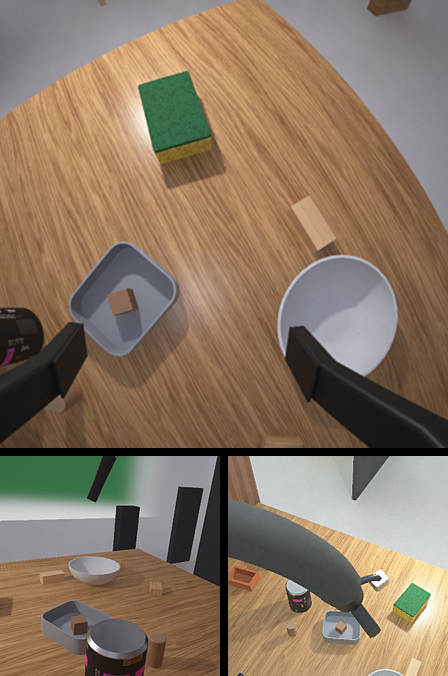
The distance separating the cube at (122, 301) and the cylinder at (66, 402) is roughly 146 mm.
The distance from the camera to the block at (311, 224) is 352 mm.
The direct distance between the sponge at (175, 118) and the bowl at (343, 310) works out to 317 mm.
